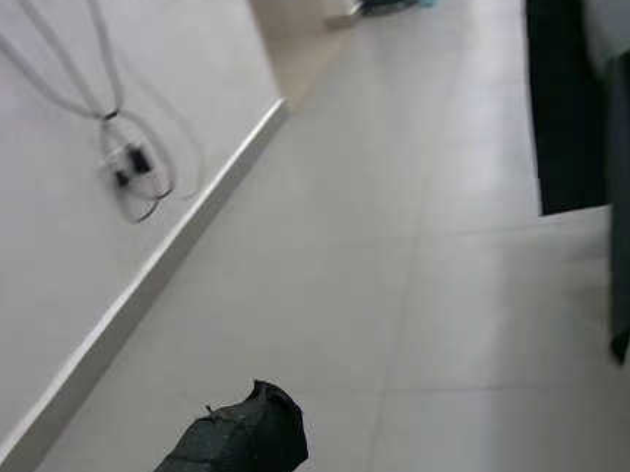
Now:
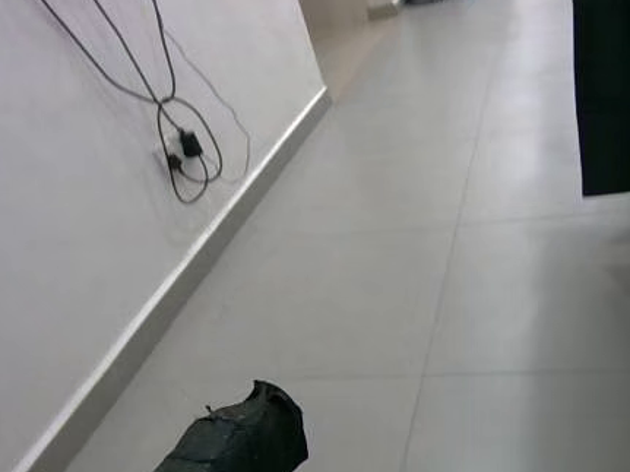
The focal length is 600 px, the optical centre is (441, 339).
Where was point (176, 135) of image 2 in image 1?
[123, 151]
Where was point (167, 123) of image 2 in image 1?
[113, 139]
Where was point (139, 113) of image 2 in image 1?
[83, 129]
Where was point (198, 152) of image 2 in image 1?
[147, 168]
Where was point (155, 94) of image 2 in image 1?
[100, 109]
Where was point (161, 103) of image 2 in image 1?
[106, 118]
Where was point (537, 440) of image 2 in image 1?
[501, 458]
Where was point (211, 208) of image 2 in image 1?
[163, 225]
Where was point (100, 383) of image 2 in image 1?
[46, 412]
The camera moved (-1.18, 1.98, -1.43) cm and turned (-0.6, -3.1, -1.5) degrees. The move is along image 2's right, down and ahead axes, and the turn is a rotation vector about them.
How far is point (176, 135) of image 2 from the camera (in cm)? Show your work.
In image 1: (123, 151)
Lens distortion: small
Corrected for the turn = (123, 151) rotated by (0.6, 3.1, 1.5) degrees = (167, 141)
Disparity in x = 167 − 176 = -9 px, too small to triangulate
Depth ≈ 145.2 cm
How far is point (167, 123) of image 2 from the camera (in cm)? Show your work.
In image 1: (113, 139)
Lens distortion: small
Corrected for the turn = (113, 139) rotated by (0.6, 3.1, 1.5) degrees = (158, 130)
Disparity in x = 158 − 167 = -9 px, too small to triangulate
Depth ≈ 142.4 cm
